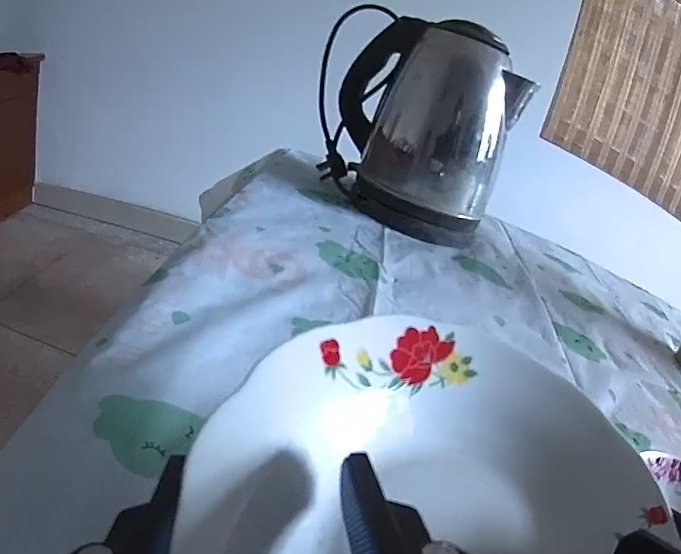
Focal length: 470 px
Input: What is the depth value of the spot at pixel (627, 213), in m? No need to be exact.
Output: 1.7 meters
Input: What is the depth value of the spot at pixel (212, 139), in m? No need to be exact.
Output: 1.8 meters
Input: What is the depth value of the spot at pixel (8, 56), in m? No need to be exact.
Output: 1.5 meters
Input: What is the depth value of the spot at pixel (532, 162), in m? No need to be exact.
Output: 1.7 meters
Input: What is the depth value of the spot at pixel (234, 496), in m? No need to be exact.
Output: 0.1 meters
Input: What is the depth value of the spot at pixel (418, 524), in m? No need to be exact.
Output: 0.1 meters
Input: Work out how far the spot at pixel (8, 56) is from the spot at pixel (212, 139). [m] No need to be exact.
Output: 1.0 meters
